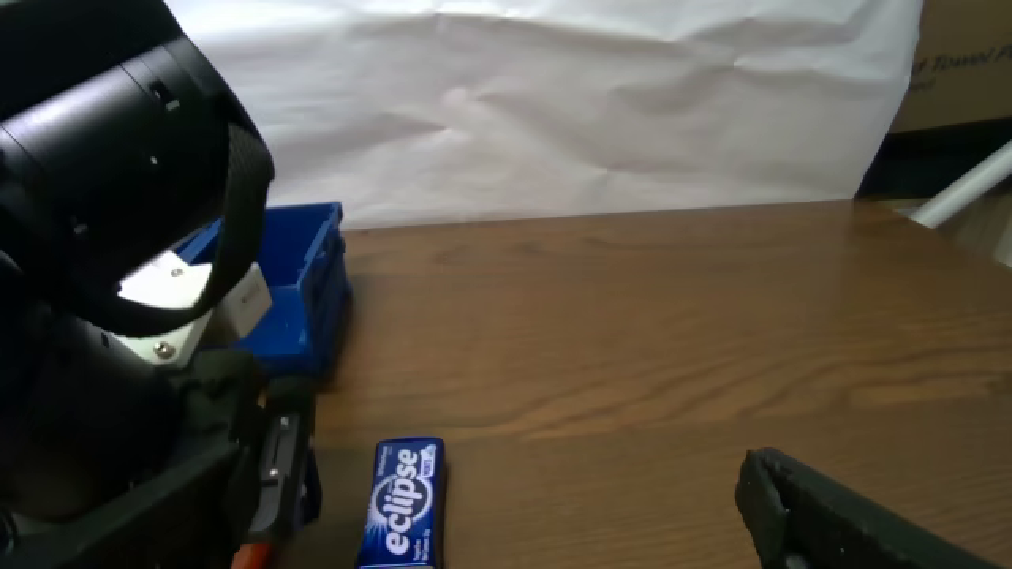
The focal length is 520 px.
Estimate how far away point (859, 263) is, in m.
0.511
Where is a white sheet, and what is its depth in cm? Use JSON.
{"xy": [479, 109], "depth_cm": 53.5}
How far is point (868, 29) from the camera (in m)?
0.536
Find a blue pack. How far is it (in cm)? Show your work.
Pixel: (402, 539)
Opposite edges: (370, 501), (443, 505)
Size in pixels = √((443 − 370)² + (505 − 501)²) = 73 px
Physical size ≈ 3.7 cm
Depth = focal length × physical size / size in pixels = 520 × 3.7 / 73 = 26.4 cm
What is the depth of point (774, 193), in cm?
63.1
